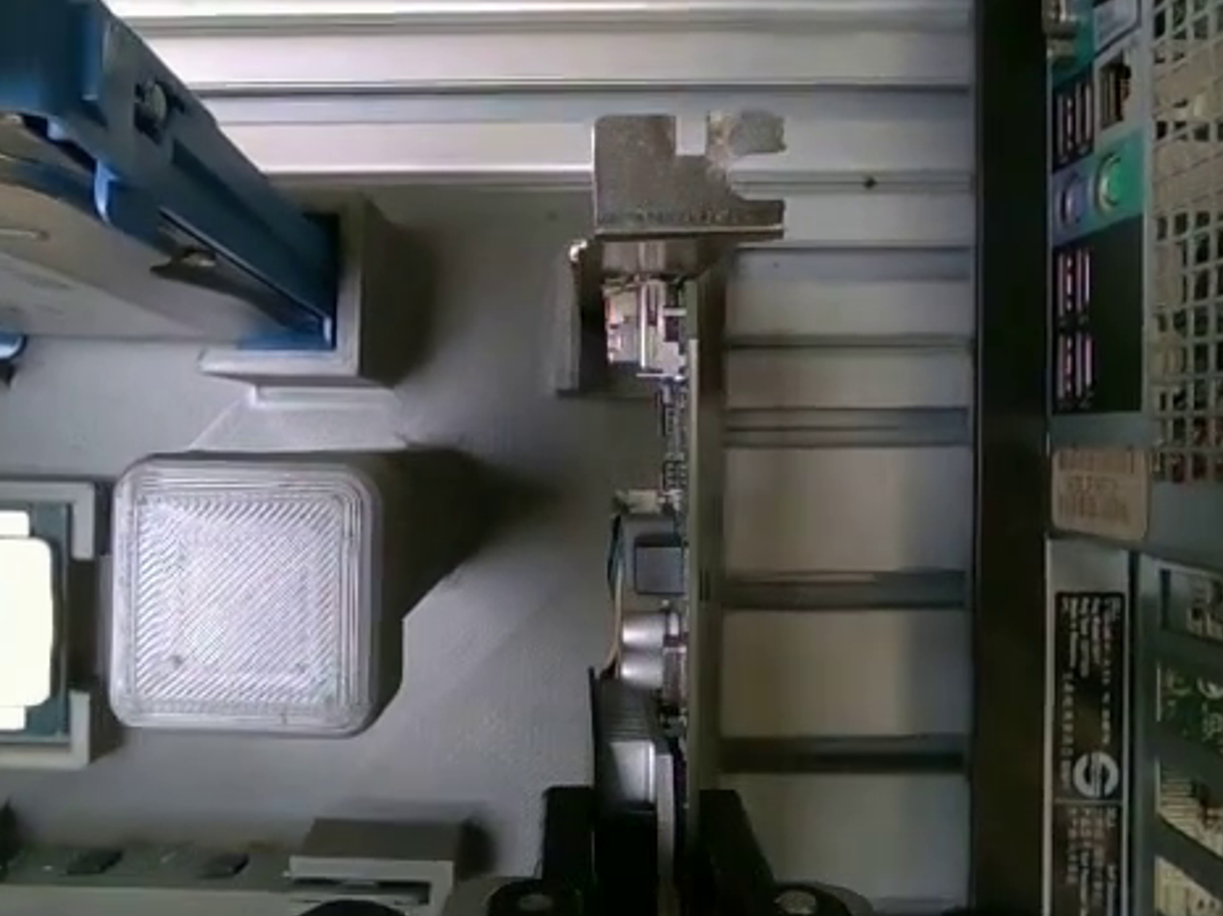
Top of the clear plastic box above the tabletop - 14.3cm
